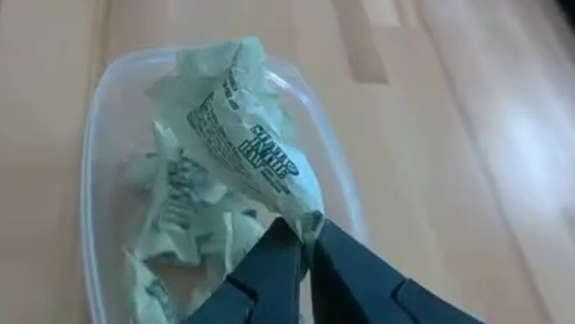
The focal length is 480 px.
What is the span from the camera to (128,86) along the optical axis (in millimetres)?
240

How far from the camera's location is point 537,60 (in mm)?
354

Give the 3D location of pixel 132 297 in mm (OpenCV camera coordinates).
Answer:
(-51, 45, 158)

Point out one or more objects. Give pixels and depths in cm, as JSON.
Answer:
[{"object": "tub", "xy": [115, 106], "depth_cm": 23.2}, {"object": "crumpled packet", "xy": [293, 202], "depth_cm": 9.9}]

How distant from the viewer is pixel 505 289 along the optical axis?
0.241 m

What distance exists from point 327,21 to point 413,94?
0.072m

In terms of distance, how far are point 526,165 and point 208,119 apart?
24.3 centimetres

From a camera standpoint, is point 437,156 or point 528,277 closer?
point 528,277

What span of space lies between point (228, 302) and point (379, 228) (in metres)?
0.180

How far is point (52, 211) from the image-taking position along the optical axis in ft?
0.647

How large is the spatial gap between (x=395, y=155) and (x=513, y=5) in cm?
20.6

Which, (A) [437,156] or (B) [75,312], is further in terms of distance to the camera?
(A) [437,156]

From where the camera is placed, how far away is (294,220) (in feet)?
0.323

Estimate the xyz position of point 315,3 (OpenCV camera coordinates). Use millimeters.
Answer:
(18, -104, 320)

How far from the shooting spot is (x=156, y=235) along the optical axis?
0.603 ft

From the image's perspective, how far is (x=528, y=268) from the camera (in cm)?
25.1

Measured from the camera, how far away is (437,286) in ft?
0.756

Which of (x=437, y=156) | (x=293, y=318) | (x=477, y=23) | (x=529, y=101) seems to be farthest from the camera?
(x=477, y=23)
